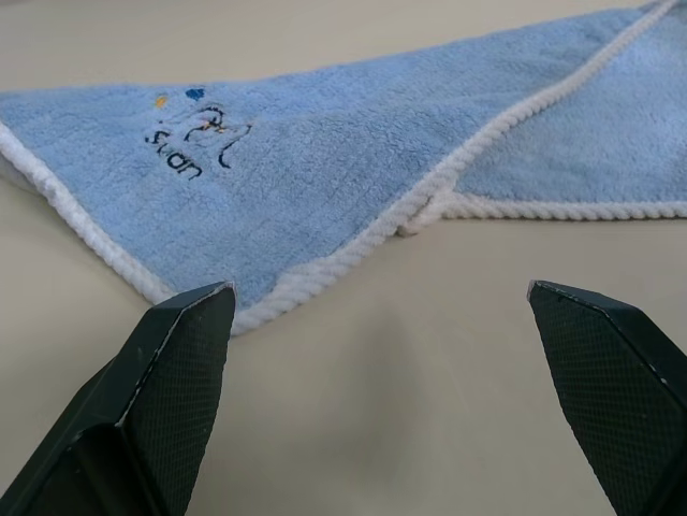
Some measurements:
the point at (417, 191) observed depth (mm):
179
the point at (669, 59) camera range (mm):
271
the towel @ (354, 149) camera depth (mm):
191
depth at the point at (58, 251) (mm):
176
